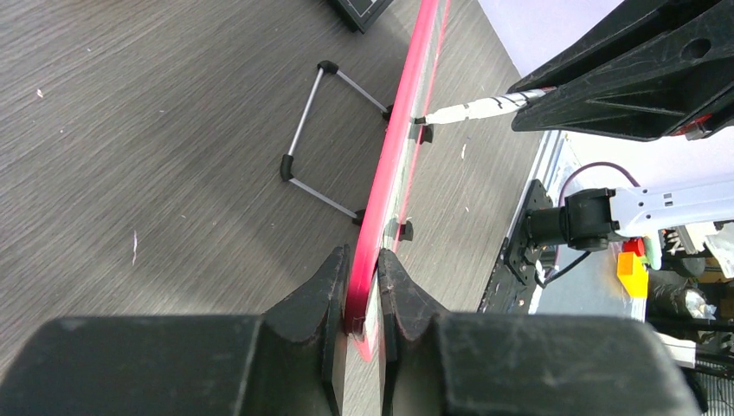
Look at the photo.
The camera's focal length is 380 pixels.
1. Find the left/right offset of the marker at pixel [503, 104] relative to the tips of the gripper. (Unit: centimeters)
My estimate is 7.4 centimeters to the right.
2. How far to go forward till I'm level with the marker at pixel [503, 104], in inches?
3.4 inches more.
